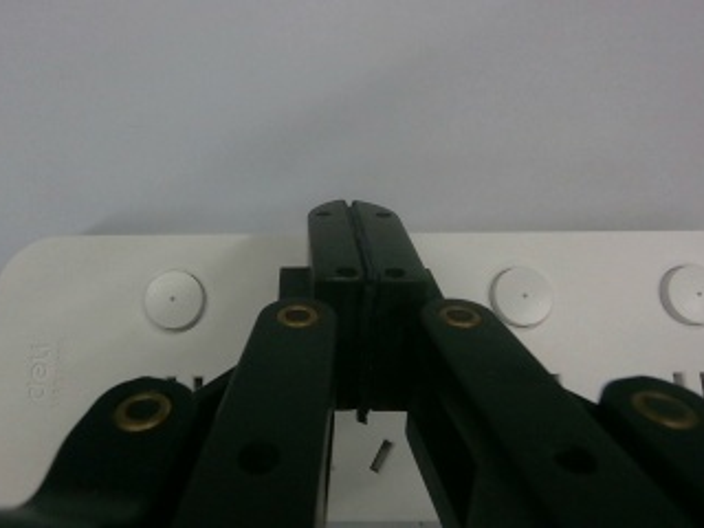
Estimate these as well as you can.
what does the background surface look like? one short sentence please it's a plain, pale greyish surface.
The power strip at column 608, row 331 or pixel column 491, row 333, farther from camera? The power strip at column 608, row 331.
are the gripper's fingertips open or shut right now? shut, pressed together
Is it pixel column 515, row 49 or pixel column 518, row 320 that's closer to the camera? Pixel column 518, row 320.
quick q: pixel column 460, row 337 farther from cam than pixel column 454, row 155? No.
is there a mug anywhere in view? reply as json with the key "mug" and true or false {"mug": false}
